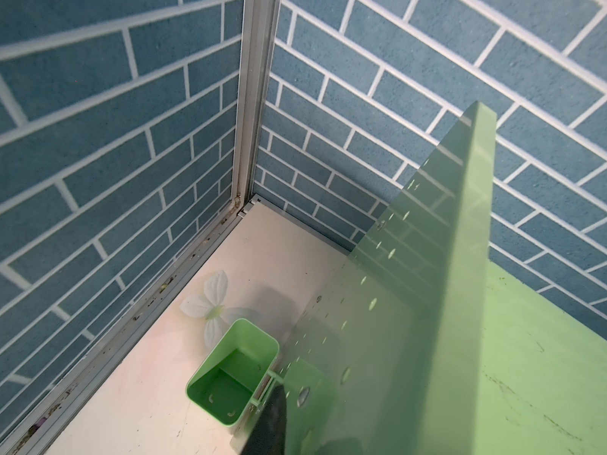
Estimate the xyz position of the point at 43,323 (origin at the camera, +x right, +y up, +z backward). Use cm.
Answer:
(-27.3, -9.5, -27.7)

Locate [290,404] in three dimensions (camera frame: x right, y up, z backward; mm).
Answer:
(-7, -88, -129)

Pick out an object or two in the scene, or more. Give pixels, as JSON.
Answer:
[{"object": "small green cup", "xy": [235, 382]}]

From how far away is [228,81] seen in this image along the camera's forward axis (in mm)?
377

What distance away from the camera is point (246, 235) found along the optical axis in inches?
19.16

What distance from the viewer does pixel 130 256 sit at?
13.94 inches

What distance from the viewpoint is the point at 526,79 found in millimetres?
274

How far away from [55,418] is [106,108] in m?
0.338

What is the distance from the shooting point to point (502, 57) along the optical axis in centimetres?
27.4

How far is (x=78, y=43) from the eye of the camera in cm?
19.9

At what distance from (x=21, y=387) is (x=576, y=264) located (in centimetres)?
73.8

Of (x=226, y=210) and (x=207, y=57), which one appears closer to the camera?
(x=207, y=57)

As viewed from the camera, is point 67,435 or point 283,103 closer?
point 67,435

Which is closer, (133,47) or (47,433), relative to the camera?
(133,47)

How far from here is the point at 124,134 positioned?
0.867ft

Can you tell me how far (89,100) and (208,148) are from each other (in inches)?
7.34

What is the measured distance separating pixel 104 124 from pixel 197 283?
242mm

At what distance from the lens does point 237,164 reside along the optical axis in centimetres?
50.3
